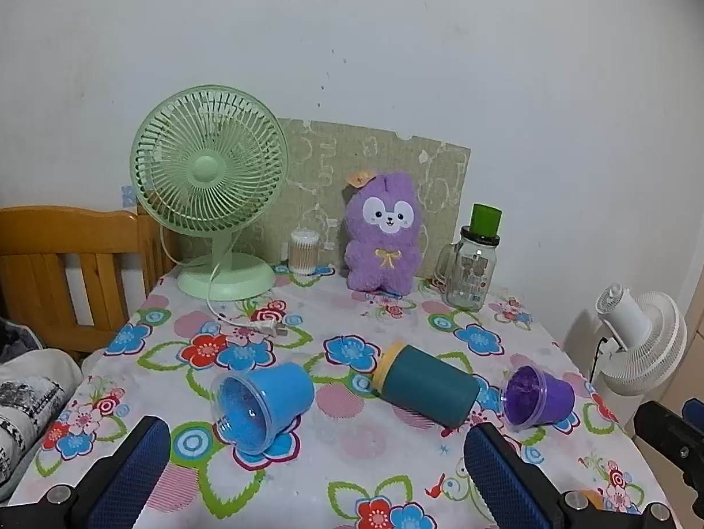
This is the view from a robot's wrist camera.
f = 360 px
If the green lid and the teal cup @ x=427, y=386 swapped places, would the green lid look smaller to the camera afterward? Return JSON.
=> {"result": "no"}
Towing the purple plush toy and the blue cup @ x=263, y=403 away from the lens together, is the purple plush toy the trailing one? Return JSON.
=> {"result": "no"}
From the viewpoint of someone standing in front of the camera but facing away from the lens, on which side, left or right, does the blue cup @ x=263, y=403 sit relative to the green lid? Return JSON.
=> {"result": "left"}
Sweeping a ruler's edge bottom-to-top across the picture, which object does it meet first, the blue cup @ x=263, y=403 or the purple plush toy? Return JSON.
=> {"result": "the blue cup"}
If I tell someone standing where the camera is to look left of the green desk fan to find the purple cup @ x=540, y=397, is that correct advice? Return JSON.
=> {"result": "no"}
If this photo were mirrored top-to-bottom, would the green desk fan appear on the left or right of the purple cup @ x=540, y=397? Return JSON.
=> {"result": "left"}
